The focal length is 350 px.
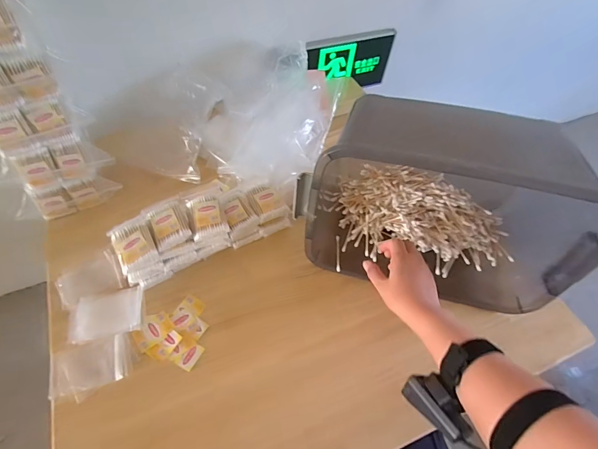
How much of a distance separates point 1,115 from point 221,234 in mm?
358

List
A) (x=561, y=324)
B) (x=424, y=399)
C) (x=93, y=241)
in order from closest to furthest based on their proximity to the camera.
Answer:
(x=424, y=399) < (x=561, y=324) < (x=93, y=241)

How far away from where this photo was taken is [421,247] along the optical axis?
0.609 m

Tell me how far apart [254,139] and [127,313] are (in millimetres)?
384

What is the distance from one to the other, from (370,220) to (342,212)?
0.176 ft

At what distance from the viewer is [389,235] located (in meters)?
0.624

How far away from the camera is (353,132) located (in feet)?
1.828

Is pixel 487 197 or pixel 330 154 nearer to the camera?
pixel 330 154

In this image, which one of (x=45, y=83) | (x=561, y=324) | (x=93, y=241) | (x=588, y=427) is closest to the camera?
(x=588, y=427)

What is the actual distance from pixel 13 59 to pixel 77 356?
41.8 centimetres

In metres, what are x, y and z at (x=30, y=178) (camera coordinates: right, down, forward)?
(-0.456, -0.078, 0.557)

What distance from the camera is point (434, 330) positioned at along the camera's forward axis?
402 mm

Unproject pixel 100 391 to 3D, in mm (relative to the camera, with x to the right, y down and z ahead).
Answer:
(-273, 230, 460)

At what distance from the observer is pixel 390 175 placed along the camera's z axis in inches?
23.91

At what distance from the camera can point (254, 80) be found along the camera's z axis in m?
0.737

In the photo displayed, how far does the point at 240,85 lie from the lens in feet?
2.390

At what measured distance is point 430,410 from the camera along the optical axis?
0.369m

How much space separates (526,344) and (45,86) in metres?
0.799

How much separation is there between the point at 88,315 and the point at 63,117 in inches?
12.34

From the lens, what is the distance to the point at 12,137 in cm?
49.0

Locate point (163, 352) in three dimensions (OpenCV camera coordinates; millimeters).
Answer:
(-201, 189, 500)

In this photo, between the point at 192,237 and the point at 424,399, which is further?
the point at 192,237

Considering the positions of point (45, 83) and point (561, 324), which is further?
point (561, 324)
